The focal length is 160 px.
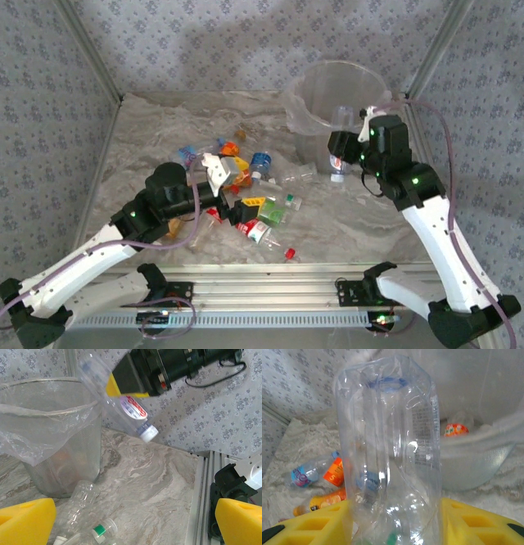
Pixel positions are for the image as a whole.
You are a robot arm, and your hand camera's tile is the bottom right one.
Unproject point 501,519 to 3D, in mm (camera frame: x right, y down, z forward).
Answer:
(45, 30, 66)

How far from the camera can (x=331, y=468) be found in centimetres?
48.0

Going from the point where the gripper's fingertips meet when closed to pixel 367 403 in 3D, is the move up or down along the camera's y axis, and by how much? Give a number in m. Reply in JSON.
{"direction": "up", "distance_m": 0.064}

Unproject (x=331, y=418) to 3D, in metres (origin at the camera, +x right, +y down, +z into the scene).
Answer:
(-0.273, -0.127, 0.705)

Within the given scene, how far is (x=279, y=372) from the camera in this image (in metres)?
0.597

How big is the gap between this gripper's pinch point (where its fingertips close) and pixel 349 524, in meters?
0.027

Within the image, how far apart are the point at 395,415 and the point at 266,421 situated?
91.5cm

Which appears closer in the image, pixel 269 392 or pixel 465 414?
pixel 465 414

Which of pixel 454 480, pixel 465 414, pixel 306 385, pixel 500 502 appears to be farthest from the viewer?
pixel 306 385

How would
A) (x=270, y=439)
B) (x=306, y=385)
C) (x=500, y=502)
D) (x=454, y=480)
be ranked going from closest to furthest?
(x=454, y=480), (x=500, y=502), (x=306, y=385), (x=270, y=439)

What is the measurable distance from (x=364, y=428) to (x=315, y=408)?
2.511 feet

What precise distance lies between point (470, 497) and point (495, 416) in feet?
0.633

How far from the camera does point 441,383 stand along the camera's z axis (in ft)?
1.172

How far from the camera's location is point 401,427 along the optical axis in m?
0.108

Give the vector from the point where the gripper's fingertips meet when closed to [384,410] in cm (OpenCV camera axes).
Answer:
(-0.7, -6.0, 1.4)

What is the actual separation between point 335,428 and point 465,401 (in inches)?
19.71

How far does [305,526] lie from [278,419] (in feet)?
3.123

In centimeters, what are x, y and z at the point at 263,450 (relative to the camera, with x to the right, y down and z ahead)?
(-61.6, 1.8, 74.6)

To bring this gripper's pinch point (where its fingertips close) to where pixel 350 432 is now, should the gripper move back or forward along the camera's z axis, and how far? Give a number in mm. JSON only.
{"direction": "forward", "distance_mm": 18}

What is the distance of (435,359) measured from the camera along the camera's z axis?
1.028 feet

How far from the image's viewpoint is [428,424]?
0.106 meters

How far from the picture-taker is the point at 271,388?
0.674 metres

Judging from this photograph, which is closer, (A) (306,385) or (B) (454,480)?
(B) (454,480)

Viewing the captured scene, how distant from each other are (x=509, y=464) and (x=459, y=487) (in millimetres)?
133

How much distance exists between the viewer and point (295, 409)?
780mm

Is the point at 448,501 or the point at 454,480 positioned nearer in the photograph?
the point at 448,501

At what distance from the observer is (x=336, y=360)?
53.7 centimetres
